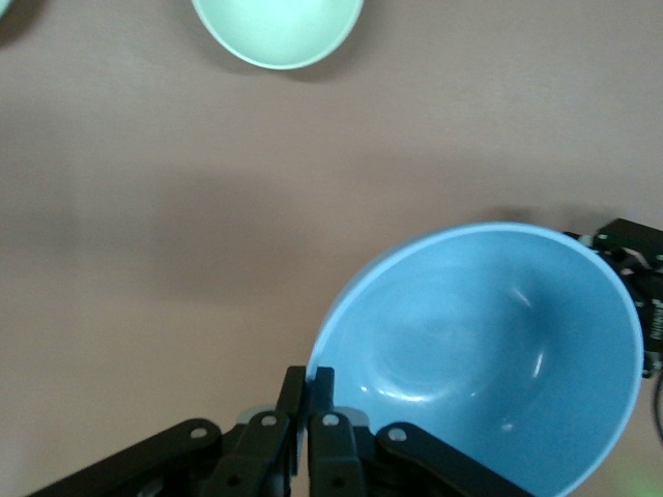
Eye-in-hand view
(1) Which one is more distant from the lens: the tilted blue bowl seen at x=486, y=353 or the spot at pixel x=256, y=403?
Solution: The spot at pixel x=256, y=403.
